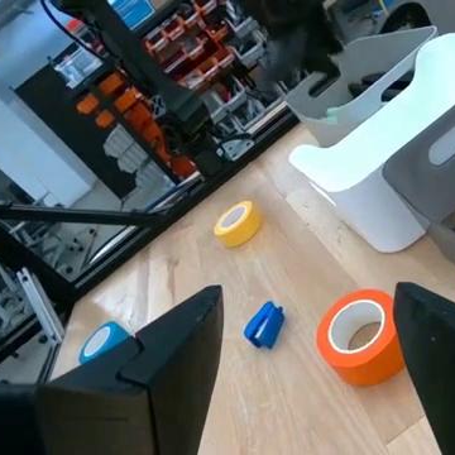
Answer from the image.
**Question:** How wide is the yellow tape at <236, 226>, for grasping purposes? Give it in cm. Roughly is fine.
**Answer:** 6 centimetres

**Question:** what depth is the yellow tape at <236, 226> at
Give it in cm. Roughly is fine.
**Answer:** 51 centimetres

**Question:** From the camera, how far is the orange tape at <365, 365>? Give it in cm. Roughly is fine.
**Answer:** 25 centimetres

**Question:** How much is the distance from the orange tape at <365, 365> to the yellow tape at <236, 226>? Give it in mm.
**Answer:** 289 millimetres

